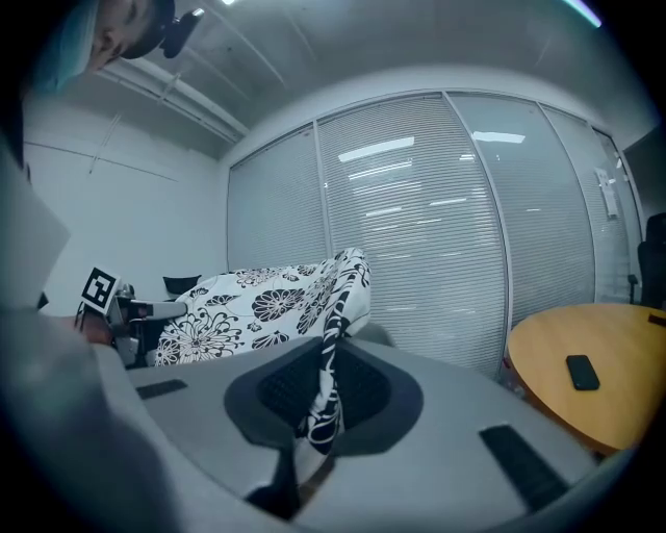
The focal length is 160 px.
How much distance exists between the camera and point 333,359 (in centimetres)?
8.9
